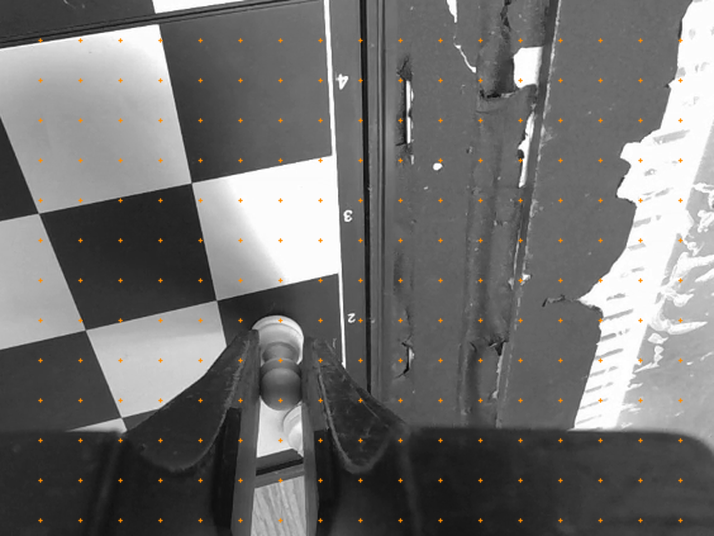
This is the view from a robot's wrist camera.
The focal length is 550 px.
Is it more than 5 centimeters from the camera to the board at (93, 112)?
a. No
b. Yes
b
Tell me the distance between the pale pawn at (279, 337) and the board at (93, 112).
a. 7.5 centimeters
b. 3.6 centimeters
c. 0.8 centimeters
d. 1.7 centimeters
a
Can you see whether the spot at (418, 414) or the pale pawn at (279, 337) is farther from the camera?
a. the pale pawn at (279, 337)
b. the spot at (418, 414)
b
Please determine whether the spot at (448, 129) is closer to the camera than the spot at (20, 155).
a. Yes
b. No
b
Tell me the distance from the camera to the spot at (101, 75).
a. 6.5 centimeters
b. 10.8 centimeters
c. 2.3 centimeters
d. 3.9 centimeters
b
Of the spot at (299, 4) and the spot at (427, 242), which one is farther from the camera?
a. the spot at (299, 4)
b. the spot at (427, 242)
b
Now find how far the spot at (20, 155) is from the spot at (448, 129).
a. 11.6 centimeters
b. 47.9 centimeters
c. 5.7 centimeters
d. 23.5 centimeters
a
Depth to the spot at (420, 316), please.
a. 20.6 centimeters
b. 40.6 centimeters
a
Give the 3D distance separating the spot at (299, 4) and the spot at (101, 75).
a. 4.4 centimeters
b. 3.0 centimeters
a
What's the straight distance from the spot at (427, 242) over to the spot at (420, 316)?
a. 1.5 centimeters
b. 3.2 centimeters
b
